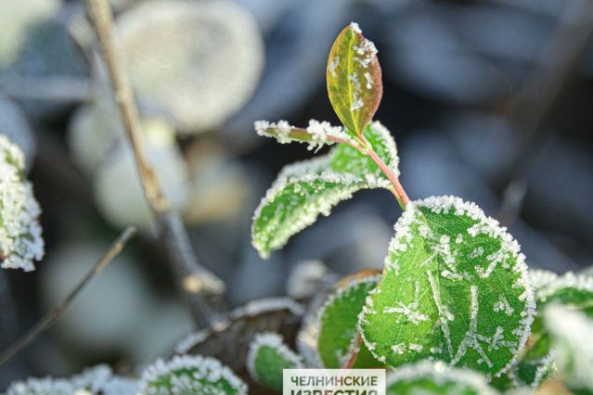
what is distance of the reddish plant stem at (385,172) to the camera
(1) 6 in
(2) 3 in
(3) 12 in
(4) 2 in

(1) 6 in

